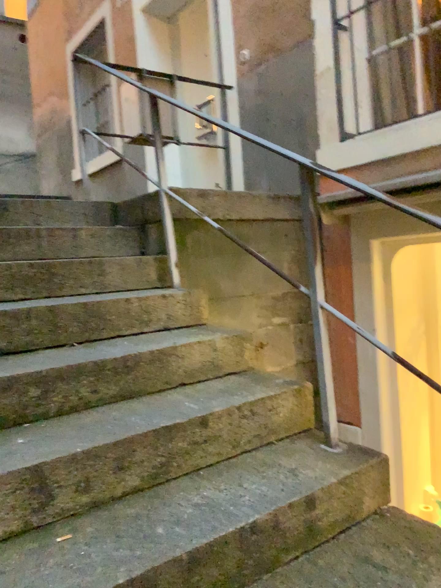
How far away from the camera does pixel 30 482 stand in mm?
1183

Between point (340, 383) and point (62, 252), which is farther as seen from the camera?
point (340, 383)

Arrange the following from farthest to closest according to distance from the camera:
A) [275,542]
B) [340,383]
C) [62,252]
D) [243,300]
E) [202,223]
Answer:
[340,383]
[243,300]
[202,223]
[62,252]
[275,542]

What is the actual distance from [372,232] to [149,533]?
6.98ft

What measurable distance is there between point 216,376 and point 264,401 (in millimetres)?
317

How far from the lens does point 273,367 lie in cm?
286

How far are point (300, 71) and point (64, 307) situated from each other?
219cm

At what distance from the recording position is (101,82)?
3.42 metres

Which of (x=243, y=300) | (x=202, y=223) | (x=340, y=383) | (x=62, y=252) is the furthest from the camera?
(x=340, y=383)

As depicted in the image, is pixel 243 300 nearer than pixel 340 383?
Yes

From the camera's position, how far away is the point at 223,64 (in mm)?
3658

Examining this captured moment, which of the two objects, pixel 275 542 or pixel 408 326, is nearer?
pixel 275 542

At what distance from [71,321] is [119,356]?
0.32 m

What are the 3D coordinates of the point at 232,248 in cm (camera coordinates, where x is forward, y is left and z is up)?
(270, -7, 22)

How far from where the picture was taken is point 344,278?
115 inches

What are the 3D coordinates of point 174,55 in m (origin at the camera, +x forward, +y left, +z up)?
(4.66, 0.43, 2.23)

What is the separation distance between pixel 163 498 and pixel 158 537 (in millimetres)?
182

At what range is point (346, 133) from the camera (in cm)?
301

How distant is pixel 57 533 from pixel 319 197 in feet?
7.24

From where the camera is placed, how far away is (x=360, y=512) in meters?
1.48

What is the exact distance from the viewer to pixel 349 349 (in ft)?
9.53

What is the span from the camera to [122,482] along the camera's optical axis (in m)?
1.31

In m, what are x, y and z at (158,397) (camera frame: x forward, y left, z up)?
(1.66, 0.21, -0.37)
